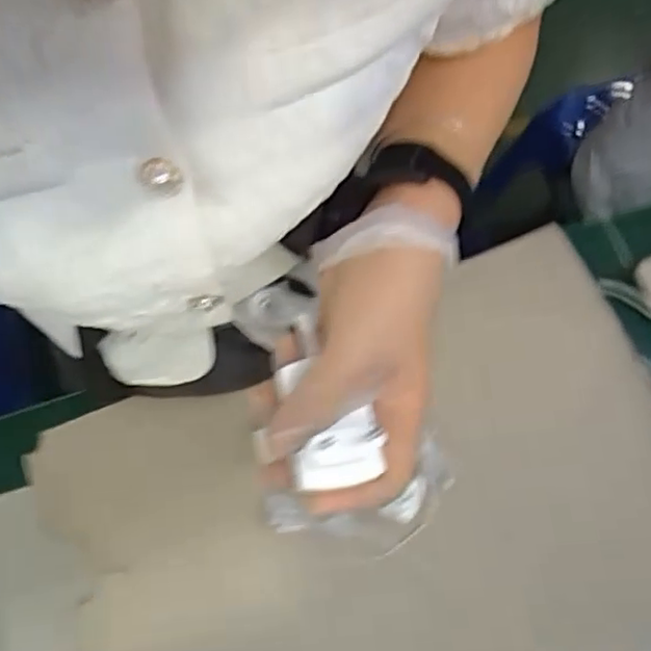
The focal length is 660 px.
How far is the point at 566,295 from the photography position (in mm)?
635

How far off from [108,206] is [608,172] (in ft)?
2.506

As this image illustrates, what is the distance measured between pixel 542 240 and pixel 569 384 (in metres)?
0.142

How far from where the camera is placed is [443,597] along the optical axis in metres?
0.600

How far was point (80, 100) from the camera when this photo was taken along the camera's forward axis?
23.4cm

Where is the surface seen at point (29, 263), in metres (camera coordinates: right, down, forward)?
(-0.125, -0.026, 0.269)

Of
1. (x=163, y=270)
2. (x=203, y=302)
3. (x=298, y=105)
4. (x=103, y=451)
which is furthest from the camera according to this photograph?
(x=103, y=451)

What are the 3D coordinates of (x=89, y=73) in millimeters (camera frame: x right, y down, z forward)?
(-83, -88, 227)

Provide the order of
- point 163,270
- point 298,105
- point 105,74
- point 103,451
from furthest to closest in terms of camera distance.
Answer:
point 103,451 → point 163,270 → point 298,105 → point 105,74

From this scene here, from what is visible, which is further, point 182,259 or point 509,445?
point 509,445

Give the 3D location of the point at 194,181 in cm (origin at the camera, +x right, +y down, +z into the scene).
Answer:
(-5.4, -5.9, 27.0)

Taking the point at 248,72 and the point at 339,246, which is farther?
the point at 339,246

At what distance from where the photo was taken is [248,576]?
2.096 ft

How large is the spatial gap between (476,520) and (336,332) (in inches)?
15.34

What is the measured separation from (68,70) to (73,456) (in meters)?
0.443

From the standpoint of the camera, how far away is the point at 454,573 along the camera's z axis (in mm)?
604

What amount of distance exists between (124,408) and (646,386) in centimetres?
48.2

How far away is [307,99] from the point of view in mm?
265

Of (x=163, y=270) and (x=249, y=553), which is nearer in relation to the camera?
(x=163, y=270)

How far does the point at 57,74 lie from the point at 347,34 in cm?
10.7

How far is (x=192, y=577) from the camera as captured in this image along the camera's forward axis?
2.041ft

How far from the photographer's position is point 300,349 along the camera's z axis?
12.48 inches

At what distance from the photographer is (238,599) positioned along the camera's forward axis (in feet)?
2.063
